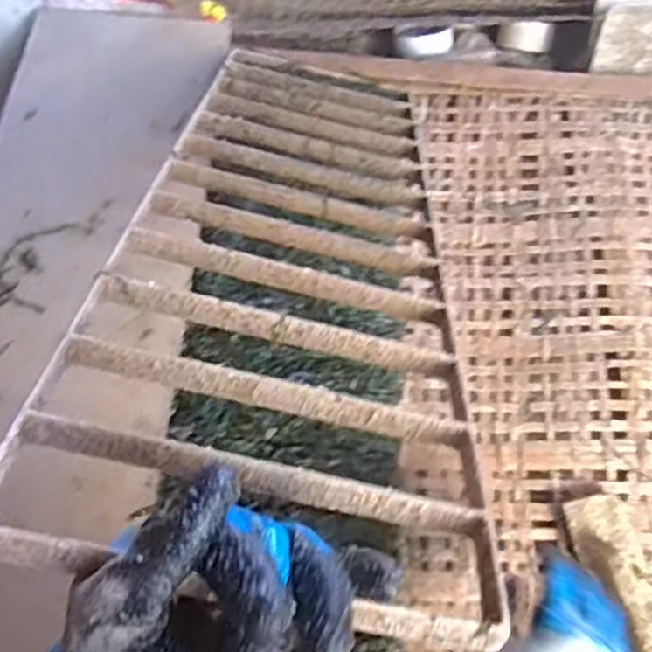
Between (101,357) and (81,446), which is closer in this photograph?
(81,446)

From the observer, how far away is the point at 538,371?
29.51 inches

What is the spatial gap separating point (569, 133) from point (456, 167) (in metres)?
0.150

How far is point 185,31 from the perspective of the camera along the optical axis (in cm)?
82.8

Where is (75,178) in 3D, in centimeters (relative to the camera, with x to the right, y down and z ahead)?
(-27.4, -16.2, 75.8)

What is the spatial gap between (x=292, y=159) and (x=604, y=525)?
44.7 cm

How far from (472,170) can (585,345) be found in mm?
261

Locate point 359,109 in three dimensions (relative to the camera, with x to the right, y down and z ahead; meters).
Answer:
(0.039, -0.251, 0.793)

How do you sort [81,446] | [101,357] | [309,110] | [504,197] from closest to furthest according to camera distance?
[81,446]
[101,357]
[309,110]
[504,197]

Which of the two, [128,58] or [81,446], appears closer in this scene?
[81,446]

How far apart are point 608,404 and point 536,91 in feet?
1.410

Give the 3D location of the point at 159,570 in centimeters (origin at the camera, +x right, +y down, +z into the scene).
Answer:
(-5.9, 8.7, 25.4)

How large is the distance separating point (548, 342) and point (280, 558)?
21.64 inches

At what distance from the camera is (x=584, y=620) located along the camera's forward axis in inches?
19.40

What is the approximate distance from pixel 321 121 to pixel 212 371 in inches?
17.20

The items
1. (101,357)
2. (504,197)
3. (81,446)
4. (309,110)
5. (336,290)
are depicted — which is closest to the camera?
(81,446)

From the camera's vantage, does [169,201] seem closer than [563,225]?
Yes

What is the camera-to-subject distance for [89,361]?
1.237ft

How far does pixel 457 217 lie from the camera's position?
33.01 inches

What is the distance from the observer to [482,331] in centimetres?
77.6

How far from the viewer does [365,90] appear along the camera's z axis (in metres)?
0.860

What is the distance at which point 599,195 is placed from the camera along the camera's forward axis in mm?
818

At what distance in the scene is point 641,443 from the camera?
0.702 meters
